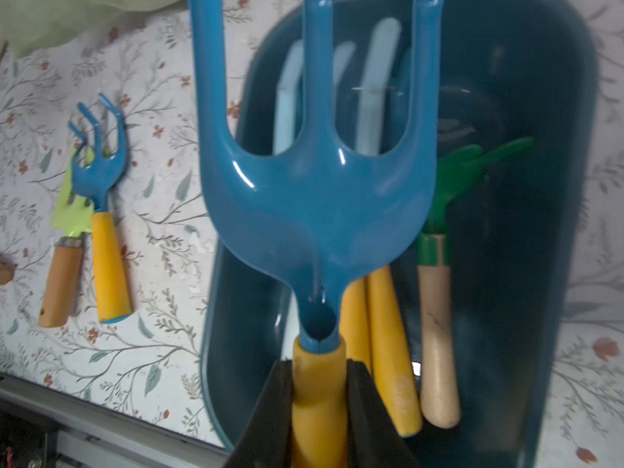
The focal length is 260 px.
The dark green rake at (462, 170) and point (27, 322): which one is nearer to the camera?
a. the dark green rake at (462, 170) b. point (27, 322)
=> a
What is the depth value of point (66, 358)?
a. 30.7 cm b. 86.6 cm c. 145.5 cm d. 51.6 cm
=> a
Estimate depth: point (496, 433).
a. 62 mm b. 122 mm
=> b
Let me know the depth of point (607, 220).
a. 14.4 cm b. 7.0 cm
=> a
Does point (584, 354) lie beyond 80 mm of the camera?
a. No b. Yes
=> b
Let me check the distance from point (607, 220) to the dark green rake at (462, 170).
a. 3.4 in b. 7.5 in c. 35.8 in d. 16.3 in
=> a
